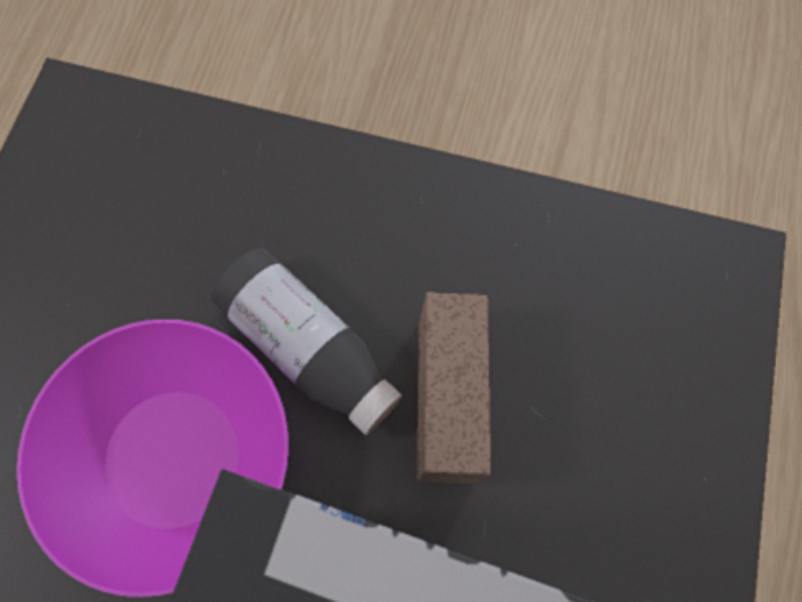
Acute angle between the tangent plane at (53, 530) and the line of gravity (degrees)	28
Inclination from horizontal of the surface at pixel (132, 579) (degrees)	61
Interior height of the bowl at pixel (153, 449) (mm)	42
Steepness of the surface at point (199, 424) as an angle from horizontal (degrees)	0
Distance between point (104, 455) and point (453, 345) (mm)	212
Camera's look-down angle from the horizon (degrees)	72
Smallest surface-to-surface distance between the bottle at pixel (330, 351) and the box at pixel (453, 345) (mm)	11
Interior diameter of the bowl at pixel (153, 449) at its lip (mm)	139
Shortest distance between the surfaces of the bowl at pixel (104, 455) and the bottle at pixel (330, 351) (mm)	14
